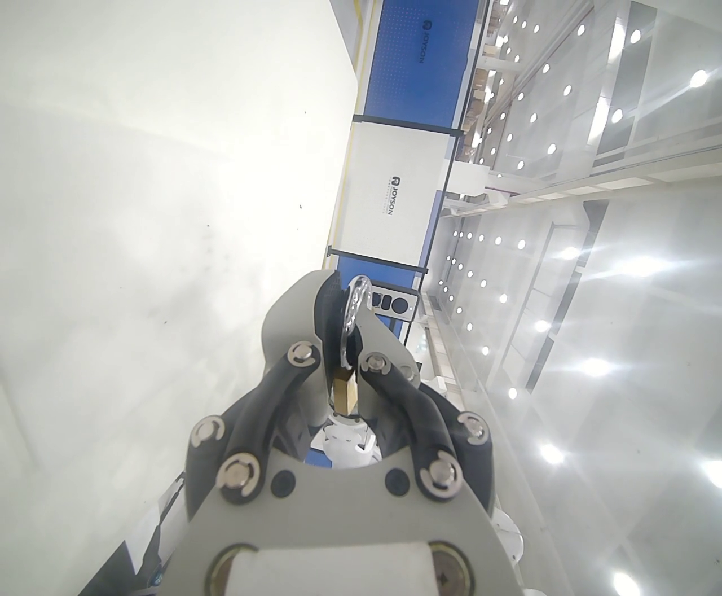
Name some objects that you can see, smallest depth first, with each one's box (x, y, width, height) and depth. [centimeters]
1. blue partition panel: [364, 0, 115, 128]; 234.9 cm
2. ceiling light: [580, 358, 31, 19]; 347.1 cm
3. ceiling light: [540, 444, 25, 20]; 386.3 cm
4. ceiling light: [560, 247, 20, 13]; 410.0 cm

